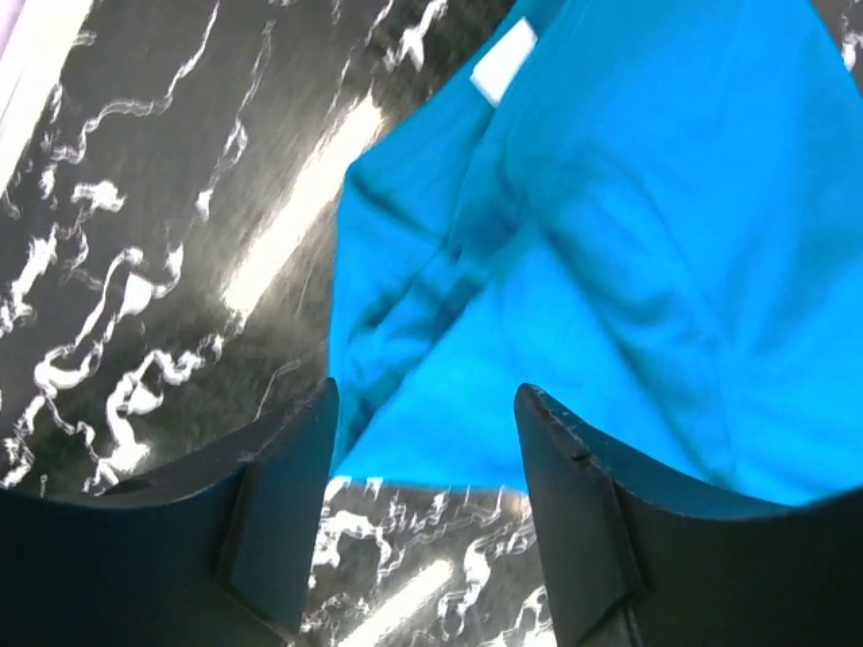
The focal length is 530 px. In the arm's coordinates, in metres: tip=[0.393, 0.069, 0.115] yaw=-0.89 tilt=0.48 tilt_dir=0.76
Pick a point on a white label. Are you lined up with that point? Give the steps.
White label: pixel (495, 70)
Where the gripper would land: (438, 290)
Error right in the image ≈ 0.020 m
Error up in the image ≈ 0.090 m
Image right, in the arm's axes = (cos(yaw), sin(yaw)) = (cos(-0.89), sin(-0.89)) = (0.629, -0.777)
Image up, in the arm's axes = (-sin(yaw), cos(yaw)) = (0.777, 0.629)
Move = error right × image right + error up × image up = 0.020 × (0.629, -0.777) + 0.090 × (0.777, 0.629) = (0.083, 0.041) m
Goal = tip + move = (0.393, 0.069) + (0.083, 0.041) = (0.476, 0.110) m
Distance to move = √(0.083² + 0.041²) = 0.093 m
Lined up (within 0.02 m)? 0.093 ≥ 0.02, so no
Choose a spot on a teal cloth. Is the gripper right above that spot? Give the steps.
Teal cloth: pixel (630, 239)
Where the gripper would land: (438, 290)
Error right in the image ≈ 0.081 m
Error up in the image ≈ 0.026 m
Image right, in the arm's axes = (cos(yaw), sin(yaw)) = (cos(-0.89), sin(-0.89)) = (0.629, -0.777)
Image up, in the arm's axes = (-sin(yaw), cos(yaw)) = (0.777, 0.629)
Move = error right × image right + error up × image up = 0.081 × (0.629, -0.777) + 0.026 × (0.777, 0.629) = (0.071, -0.047) m
Goal = tip + move = (0.393, 0.069) + (0.071, -0.047) = (0.464, 0.022) m
Distance to move = √(0.071² + (-0.047)²) = 0.085 m
Lined up (within 0.02 m)? 0.085 ≥ 0.02, so no
